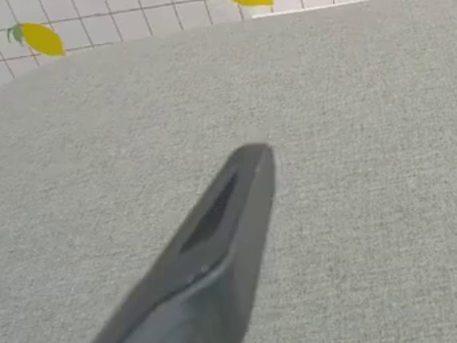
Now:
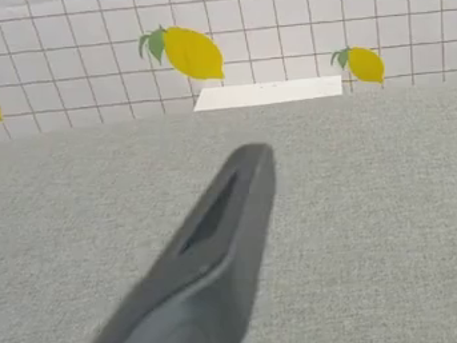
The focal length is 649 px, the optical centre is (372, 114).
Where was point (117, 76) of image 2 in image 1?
[171, 6]
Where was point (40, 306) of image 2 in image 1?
[122, 183]
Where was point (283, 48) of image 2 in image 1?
out of view
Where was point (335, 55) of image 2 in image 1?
out of view
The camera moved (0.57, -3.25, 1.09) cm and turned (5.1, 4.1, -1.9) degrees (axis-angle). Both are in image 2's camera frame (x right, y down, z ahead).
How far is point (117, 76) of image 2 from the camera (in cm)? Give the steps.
Match in image 1: (171, 6)
Lens distortion: small
With the camera's turn undone = (171, 6) rotated by (-5.1, -4.1, 1.9) degrees = (124, 55)
Disparity in y = 55 - 76 = -21 px
Pixels from centre = 55 - 114 = -59 px
Depth = (focal length * move down - pixels from centre * move ahead) / disparity = (649 * (-3.25) - (-59) * 1.09) / (-21) = (-2109.25 - (-64.31)) / (-21) = -2044.94 / (-21) = 97.4 cm
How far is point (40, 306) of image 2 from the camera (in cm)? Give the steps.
Match in image 1: (122, 183)
Lens distortion: small
With the camera's turn undone = (122, 183) rotated by (-5.1, -4.1, 1.9) degrees = (60, 236)
Disparity in y = 236 - 306 = -70 px
Pixels from centre = 236 - 114 = 122 px
Depth = (focal length * move down - pixels from centre * move ahead) / disparity = (649 * (-3.25) - 122 * 1.09) / (-70) = (-2109.25 - 132.98) / (-70) = -2242.23 / (-70) = 32.0 cm
